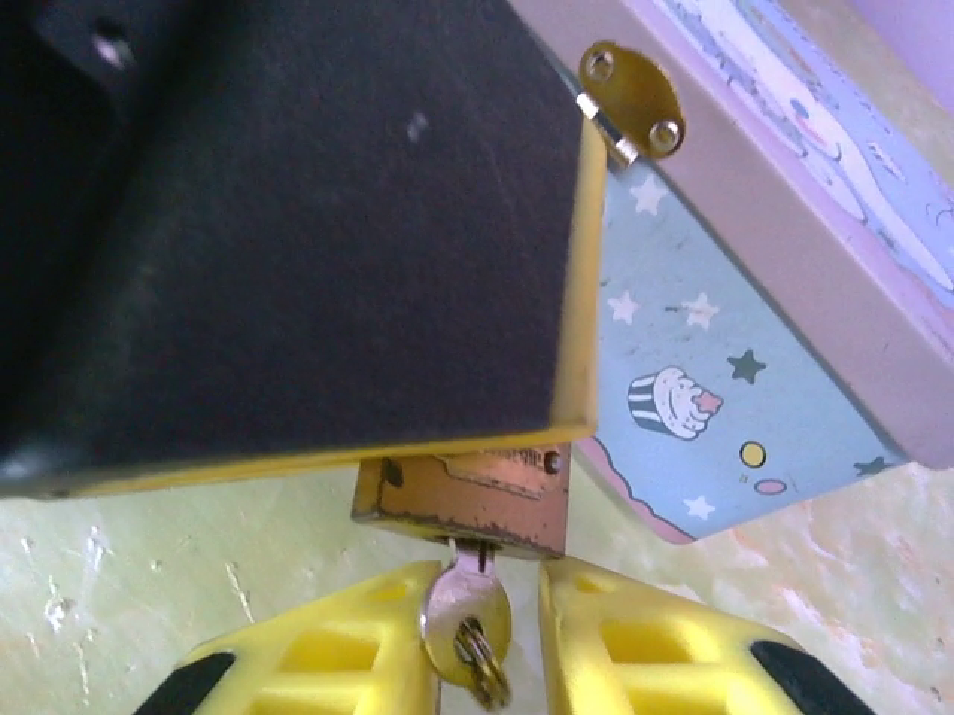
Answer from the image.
(1) How much should the claw move across and up or down to aim at the brass padlock? I need it in cm.
Solution: It needs 0.1 cm to the right and 2.4 cm up.
(2) How much lateral travel brings the tool tip in line with the small key located at (465,617)? I need it in cm.
Solution: Looks like 0.4 cm to the left.
